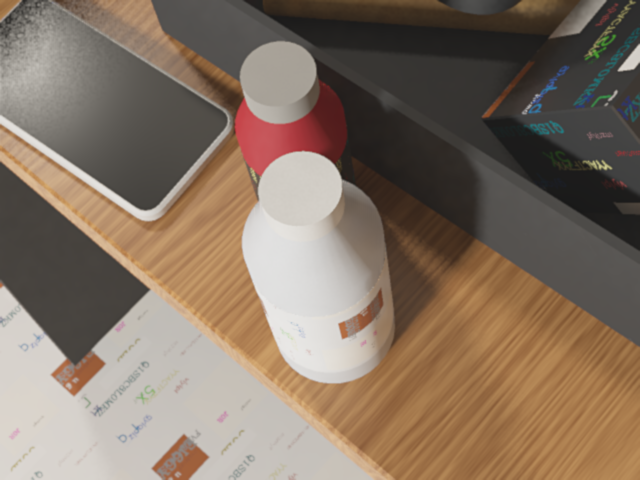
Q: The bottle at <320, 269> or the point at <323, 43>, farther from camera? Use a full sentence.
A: Given the bottle at <320, 269> and the point at <323, 43>, the farther one from the lens is the point at <323, 43>.
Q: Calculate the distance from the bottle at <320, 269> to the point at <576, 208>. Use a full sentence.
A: Measured point to point, the bottle at <320, 269> and the point at <576, 208> are 155 mm apart.
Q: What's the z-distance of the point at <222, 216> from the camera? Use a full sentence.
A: The camera sees the point at <222, 216> at a depth of 589 mm.
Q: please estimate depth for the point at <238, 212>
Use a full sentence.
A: From the viewpoint of this photo, the point at <238, 212> is 589 mm away.
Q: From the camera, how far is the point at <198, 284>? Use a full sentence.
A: The point at <198, 284> is at a depth of 575 mm.
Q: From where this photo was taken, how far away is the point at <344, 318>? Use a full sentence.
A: By my estimate, the point at <344, 318> is 481 mm from the camera.
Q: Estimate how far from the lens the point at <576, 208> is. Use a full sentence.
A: The distance from the camera to the point at <576, 208> comes out to 552 mm.
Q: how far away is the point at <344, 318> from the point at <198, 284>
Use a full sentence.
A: A string stretched from the point at <198, 284> to the point at <344, 318> would measure 116 mm.
